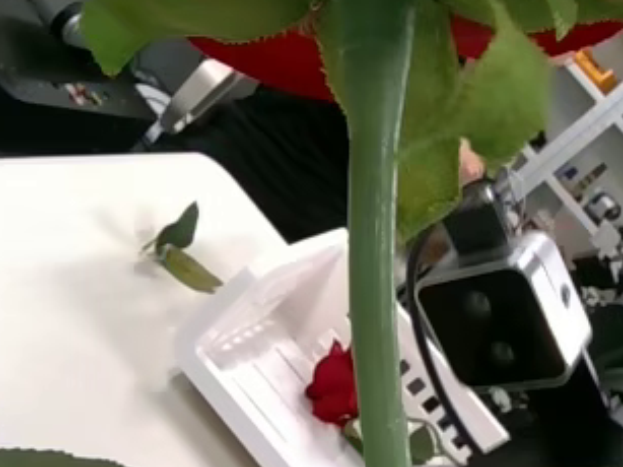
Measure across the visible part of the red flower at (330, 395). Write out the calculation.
Actual size ≈ 6.7 cm
Edge pixels: (326, 357), (334, 423)
Apparent size = sqrt((334 - 326)^2 + (423 - 357)^2) = 66 px
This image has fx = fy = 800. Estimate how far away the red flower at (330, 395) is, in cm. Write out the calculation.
Depth = focal length * actual size / apparent size = 800 * 6.7 / 66 = 81.2 cm
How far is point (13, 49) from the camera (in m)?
2.10
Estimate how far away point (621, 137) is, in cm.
496.5
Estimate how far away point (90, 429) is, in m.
0.54
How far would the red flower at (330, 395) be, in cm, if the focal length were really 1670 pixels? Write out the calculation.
Depth = focal length * actual size / apparent size = 1670 * 6.7 / 66 = 169.5 cm
